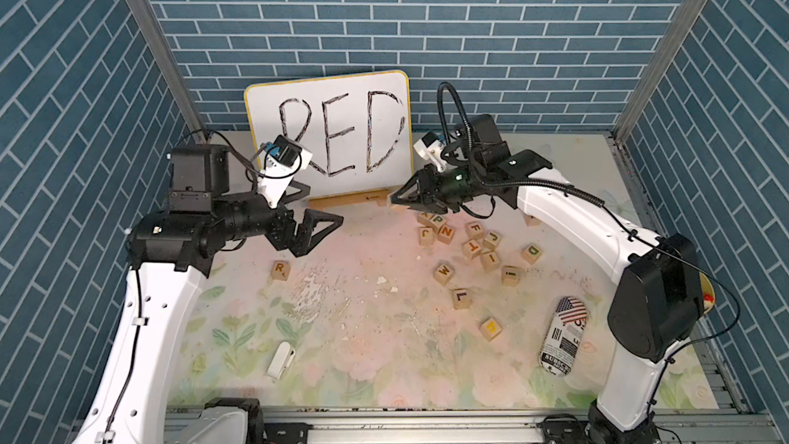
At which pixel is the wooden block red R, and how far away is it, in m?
(279, 269), 0.938 m
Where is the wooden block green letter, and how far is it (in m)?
(530, 253), 0.970 m
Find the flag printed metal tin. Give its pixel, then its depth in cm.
(567, 328), 85.8 cm
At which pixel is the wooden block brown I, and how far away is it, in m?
(490, 260), 0.960 m
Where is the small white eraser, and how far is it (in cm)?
(285, 353), 82.3 cm
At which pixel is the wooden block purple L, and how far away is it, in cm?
(461, 298), 89.5 cm
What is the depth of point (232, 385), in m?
0.823
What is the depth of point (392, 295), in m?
0.931
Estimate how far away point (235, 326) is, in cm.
88.8
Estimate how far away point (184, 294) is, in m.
0.446
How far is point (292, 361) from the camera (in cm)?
84.2
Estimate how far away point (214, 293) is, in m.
0.941
